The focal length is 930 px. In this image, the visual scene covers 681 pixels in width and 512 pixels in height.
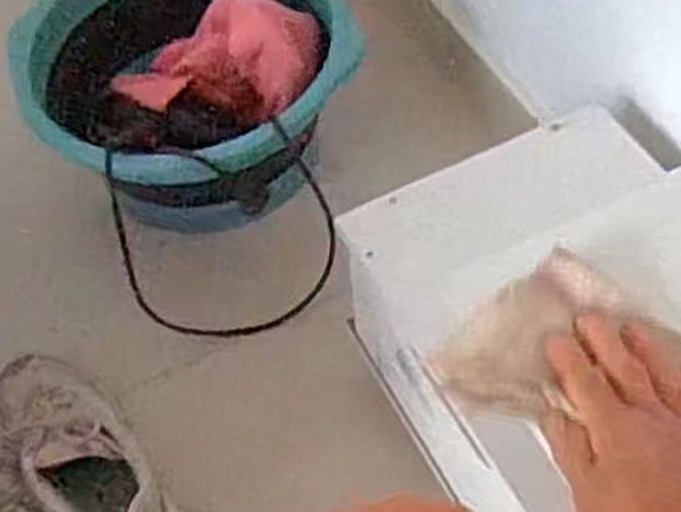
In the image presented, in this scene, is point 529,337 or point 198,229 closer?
point 529,337

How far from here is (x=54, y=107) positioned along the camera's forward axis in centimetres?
102.2

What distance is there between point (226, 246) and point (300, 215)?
0.08 m

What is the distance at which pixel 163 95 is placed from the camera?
102.9 cm

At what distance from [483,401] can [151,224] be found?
47.8cm

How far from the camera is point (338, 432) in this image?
100.4cm

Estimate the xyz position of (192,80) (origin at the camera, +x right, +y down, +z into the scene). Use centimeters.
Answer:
(-16.2, -19.3, 102.0)

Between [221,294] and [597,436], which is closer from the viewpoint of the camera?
[597,436]

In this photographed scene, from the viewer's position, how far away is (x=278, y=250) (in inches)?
37.51

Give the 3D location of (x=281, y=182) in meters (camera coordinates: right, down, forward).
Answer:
(-0.060, -0.074, 0.934)

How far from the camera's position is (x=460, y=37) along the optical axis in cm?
109.5

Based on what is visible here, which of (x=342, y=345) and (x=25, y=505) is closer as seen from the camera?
(x=25, y=505)

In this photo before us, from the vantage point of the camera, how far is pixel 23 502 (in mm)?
791

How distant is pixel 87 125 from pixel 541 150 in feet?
1.75

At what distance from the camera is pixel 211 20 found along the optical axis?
1.02 metres

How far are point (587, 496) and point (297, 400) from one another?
0.57 meters

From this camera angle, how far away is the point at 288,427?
0.99 metres

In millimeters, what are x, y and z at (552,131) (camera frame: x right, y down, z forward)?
(181, -106, 796)

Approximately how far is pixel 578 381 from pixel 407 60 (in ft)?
2.37

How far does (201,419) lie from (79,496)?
0.18 meters

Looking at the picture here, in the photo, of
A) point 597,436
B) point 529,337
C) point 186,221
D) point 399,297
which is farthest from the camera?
point 186,221

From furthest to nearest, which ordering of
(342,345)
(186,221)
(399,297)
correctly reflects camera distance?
(342,345), (186,221), (399,297)

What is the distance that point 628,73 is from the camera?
0.88 m
